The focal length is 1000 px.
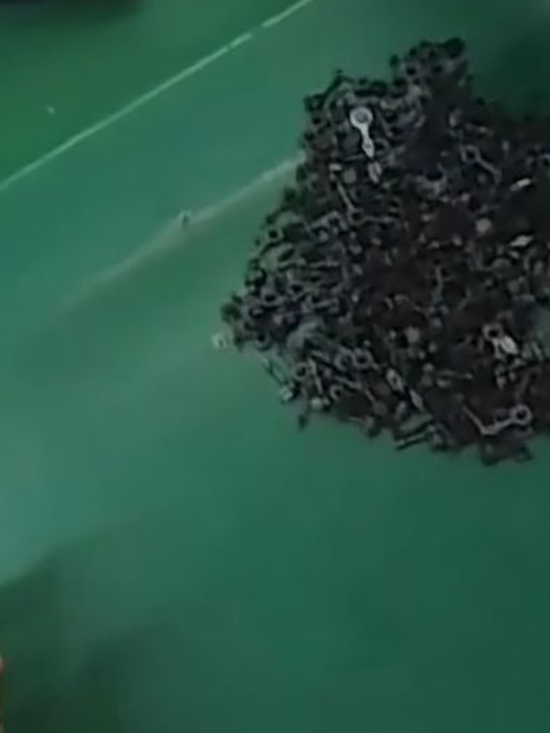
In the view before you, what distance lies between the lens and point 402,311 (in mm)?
349

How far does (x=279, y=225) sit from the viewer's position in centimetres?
36.1

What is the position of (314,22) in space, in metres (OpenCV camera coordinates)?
(0.015, -0.133, 0.385)

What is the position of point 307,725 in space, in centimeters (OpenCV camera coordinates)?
(1.1, 12.3, 34.6)

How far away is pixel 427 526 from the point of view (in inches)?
13.81

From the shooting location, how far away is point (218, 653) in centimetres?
34.9

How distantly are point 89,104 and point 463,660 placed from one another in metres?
0.246

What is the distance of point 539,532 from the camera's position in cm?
34.8

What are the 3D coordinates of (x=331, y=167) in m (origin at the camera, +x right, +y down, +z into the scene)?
(0.020, -0.072, 0.360)

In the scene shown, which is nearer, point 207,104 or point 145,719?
point 145,719

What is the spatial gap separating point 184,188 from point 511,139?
0.398 ft

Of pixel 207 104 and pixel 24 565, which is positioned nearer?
pixel 24 565

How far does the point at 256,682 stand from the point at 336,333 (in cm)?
12.4

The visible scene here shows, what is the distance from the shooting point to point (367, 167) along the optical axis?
0.360m

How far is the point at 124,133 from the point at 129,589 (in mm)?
170

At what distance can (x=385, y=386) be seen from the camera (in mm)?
346

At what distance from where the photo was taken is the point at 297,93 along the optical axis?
37.7 cm

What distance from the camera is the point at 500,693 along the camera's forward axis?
0.345 m

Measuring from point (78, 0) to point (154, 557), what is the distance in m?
0.216

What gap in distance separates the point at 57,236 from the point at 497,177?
162mm
